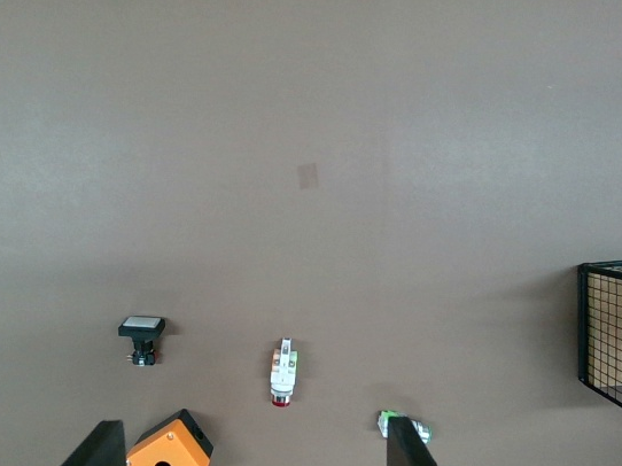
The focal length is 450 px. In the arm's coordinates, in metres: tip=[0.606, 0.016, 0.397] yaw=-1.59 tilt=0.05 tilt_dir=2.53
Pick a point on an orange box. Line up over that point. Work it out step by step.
Orange box: pixel (168, 458)
Where the gripper would land: (288, 268)
Error right in the image ~ -0.146 m
Error up in the image ~ -0.220 m
Image right, in the arm's axes = (cos(yaw), sin(yaw)) = (cos(-1.59), sin(-1.59)) = (-0.019, -1.000)
Image up, in the arm's axes = (-sin(yaw), cos(yaw)) = (1.000, -0.019)
Move = error right * image right + error up * image up = -0.146 * (-0.019, -1.000) + (-0.220) * (1.000, -0.019) = (-0.217, 0.150) m
New position = tip + move = (0.606, 0.016) + (-0.217, 0.150) = (0.389, 0.166) m
Distance to move = sqrt((-0.217)**2 + 0.150**2) = 0.264 m
Lined up before moving (within 0.02 m)? 0.264 >= 0.02, so no
